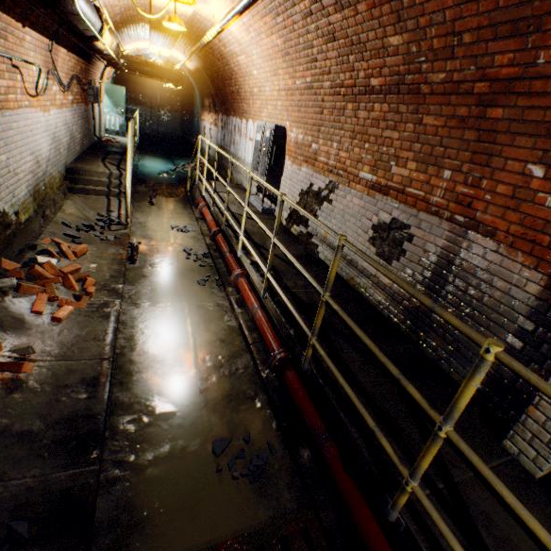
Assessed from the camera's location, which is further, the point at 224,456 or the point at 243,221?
the point at 243,221

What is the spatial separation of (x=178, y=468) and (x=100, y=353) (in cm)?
166

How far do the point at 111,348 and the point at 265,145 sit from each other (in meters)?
5.10

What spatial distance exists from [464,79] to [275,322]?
130 inches

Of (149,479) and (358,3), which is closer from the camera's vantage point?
(149,479)

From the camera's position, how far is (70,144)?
7.84 metres

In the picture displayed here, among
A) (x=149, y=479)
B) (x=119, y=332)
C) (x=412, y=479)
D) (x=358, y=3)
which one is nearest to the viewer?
(x=412, y=479)

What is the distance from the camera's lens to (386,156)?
3.69 metres

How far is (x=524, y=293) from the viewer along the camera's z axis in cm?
238

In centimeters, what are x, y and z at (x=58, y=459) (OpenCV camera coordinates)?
(-176, 149, 255)

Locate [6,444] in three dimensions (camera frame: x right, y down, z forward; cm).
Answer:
(-216, 135, 252)

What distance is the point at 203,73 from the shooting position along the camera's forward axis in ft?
40.0

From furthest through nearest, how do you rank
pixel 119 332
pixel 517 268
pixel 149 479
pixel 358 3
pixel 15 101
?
pixel 15 101 → pixel 119 332 → pixel 358 3 → pixel 149 479 → pixel 517 268

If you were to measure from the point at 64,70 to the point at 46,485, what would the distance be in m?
8.25

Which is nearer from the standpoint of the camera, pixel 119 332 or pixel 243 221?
pixel 119 332

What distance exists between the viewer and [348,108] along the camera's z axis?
167 inches

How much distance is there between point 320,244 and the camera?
17.2 ft

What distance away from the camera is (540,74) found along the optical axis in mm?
2046

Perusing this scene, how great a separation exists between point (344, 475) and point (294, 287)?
7.27 ft

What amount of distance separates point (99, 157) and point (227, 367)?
28.4 feet

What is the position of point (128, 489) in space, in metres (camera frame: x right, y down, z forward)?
(-1.20, 1.75, 2.57)

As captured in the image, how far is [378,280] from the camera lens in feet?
12.9

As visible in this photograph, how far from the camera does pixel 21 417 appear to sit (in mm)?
2739
